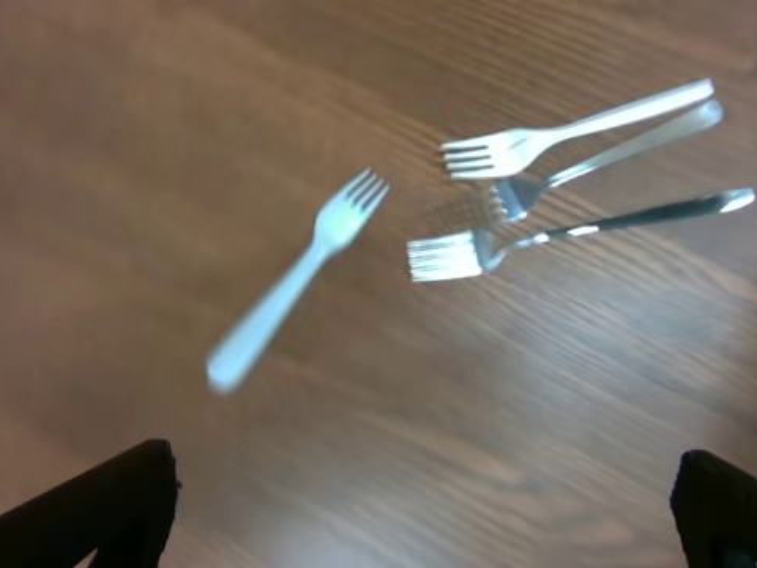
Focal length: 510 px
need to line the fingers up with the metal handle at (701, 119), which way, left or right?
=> right
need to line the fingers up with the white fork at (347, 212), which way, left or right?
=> left
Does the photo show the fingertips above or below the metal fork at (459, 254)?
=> Below
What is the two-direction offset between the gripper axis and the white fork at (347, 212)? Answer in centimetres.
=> 4.8 left, then 2.6 down
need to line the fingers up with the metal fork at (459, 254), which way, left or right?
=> right
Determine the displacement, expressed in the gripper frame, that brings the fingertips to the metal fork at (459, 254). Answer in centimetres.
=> 2.0 right, then 4.7 down, then 21.5 forward
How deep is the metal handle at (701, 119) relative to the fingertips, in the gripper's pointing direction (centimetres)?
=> 24.8
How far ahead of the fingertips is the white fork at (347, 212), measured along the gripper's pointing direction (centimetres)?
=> 23.1
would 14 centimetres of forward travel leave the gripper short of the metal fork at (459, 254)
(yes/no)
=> Yes
